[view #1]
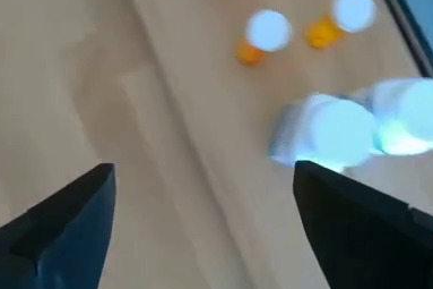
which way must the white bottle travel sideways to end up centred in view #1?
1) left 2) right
1
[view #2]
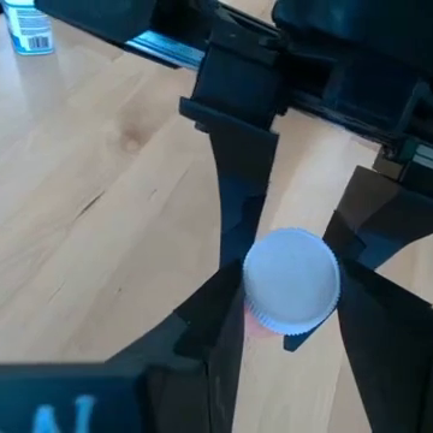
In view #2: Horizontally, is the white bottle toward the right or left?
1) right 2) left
2
